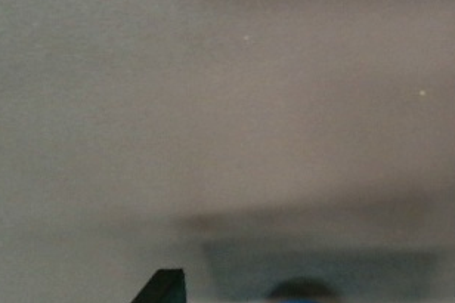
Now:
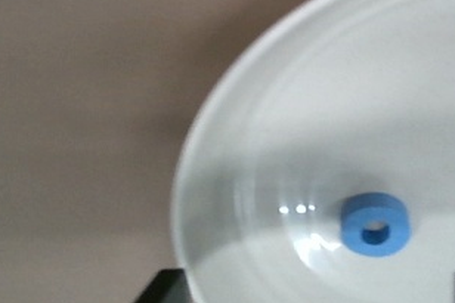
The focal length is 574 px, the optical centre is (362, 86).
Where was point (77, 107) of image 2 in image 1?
out of view
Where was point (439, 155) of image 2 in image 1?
out of view
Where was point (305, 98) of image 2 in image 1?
out of view
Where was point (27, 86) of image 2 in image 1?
out of view
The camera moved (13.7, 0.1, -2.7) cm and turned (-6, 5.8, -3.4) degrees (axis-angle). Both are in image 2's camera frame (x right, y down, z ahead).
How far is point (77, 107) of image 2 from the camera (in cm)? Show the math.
Same point in image 1: out of view, so can't triangulate
Estimated depth ≈ 18.2 cm
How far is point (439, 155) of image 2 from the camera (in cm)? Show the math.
Same point in image 1: out of view, so can't triangulate
Estimated depth ≈ 19.6 cm
